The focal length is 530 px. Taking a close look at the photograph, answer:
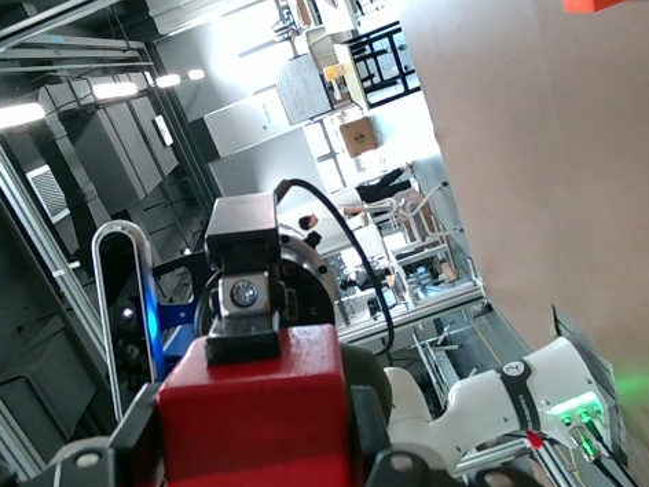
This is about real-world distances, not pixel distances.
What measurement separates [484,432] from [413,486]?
90.8 cm

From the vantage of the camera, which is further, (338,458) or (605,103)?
(605,103)

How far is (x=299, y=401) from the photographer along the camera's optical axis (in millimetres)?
140

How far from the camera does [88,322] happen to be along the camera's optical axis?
158.4 centimetres

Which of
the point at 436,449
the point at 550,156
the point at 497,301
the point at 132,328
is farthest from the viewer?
the point at 497,301

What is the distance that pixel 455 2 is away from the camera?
928mm

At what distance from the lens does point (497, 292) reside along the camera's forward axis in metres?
1.462

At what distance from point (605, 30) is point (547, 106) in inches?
7.80

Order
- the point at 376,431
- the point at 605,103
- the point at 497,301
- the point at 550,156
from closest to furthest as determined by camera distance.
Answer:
the point at 376,431 → the point at 605,103 → the point at 550,156 → the point at 497,301

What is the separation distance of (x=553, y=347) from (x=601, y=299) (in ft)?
0.718

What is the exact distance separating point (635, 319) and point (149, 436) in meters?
0.731

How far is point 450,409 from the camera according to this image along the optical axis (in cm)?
95.5

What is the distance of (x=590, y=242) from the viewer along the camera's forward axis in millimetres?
758

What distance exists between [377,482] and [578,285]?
0.853 metres

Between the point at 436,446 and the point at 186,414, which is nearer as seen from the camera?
the point at 186,414

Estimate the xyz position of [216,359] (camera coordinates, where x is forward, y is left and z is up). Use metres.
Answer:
(0.149, 0.030, -0.032)

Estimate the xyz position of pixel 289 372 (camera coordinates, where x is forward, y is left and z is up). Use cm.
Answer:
(14.2, 0.9, -3.4)

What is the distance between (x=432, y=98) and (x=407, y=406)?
0.794 meters

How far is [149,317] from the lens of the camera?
0.273 m

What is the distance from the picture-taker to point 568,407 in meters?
0.934

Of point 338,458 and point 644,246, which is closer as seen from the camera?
point 338,458

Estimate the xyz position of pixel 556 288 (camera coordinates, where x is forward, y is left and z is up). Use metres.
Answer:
(0.979, -0.416, -0.080)

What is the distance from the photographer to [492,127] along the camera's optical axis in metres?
0.990
